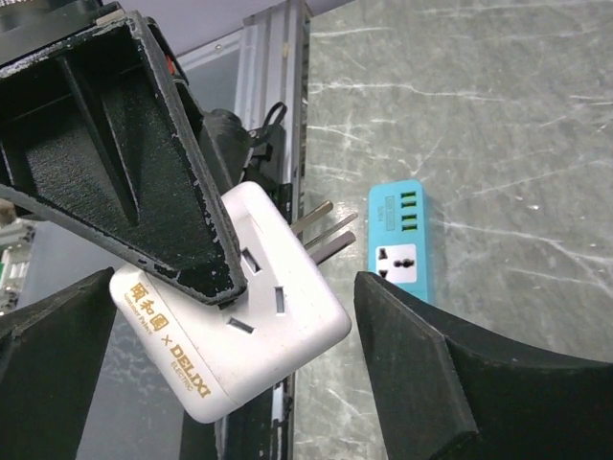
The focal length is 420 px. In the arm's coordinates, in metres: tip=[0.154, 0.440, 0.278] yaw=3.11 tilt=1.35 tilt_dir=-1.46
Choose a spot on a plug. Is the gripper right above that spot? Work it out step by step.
Plug: pixel (226, 350)
Where the gripper would land: (236, 280)
Gap right in the picture ≈ 0.006 m (as if seen from straight overhead; perspective puts the point's pixel left of the landing spot)
Gap up in the picture ≈ -0.027 m
Picture right, in the arm's axes = (cos(yaw), sin(yaw)) = (cos(3.11), sin(3.11)) = (-1.000, 0.032)
Picture up, in the arm's axes = (-sin(yaw), cos(yaw)) = (-0.032, -1.000)
Move = gap right × picture right + gap up × picture up = 0.006 × (-1.000, 0.032) + (-0.027) × (-0.032, -1.000) = (-0.005, 0.027) m
Goal = tip + move = (0.154, 0.440) + (-0.005, 0.027) = (0.149, 0.467) m
Length of the move = √((-0.005)² + 0.027²) = 0.027 m
Lined up (within 0.02 m)? 0.027 ≥ 0.02, so no
